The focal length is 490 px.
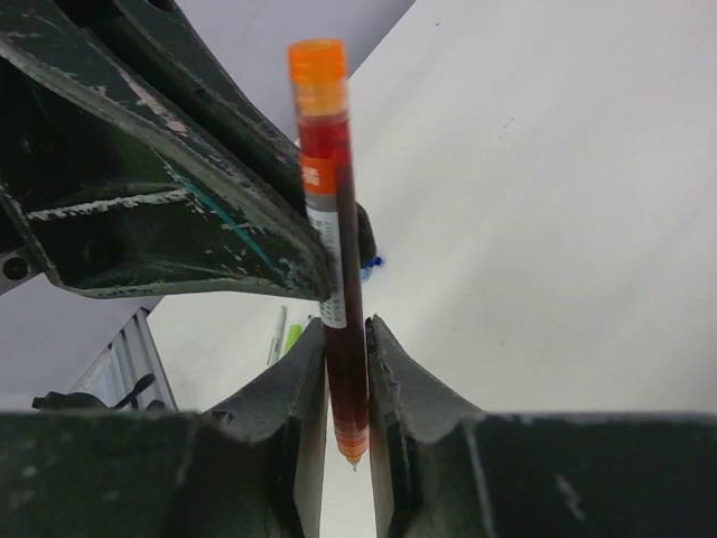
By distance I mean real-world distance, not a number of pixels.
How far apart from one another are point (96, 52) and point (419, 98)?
0.53 m

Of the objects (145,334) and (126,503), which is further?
(145,334)

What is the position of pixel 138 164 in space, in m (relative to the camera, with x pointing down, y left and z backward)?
(-0.024, 0.051, -0.112)

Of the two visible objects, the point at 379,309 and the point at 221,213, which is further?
the point at 379,309

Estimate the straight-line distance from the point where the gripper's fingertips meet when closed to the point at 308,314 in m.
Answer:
0.35

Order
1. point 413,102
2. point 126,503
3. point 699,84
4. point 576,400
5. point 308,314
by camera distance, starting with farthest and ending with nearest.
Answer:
point 413,102, point 308,314, point 699,84, point 576,400, point 126,503

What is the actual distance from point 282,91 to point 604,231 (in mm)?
523

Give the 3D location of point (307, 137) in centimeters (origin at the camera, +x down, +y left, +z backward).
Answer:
(-2.4, 0.9, -8.9)

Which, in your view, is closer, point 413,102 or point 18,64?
point 18,64

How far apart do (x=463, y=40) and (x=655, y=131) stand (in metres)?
0.30

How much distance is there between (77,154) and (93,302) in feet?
2.22

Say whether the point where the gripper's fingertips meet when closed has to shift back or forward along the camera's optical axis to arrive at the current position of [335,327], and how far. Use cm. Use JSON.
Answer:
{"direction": "back", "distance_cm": 3.8}

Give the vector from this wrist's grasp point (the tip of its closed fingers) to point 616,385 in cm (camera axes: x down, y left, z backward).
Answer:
(5.4, -16.2, -14.8)

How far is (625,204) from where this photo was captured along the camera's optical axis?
0.35 meters

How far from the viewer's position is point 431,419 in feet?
0.24

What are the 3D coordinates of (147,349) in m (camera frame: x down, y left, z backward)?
(0.111, 0.291, -0.662)

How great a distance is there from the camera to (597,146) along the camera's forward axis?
396mm

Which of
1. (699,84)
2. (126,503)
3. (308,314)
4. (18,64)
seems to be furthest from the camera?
(308,314)

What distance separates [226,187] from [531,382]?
28.8 centimetres

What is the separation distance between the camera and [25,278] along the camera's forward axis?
0.13 meters

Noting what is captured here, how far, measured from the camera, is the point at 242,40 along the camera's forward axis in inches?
26.13

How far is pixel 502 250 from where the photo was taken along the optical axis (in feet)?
1.31

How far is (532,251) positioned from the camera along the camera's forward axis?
1.254ft

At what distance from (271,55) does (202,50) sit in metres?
0.64

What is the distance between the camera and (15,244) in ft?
0.42

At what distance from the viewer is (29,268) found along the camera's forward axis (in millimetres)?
130

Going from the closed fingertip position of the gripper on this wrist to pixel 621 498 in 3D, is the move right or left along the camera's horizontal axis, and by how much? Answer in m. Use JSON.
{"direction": "right", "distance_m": 0.021}
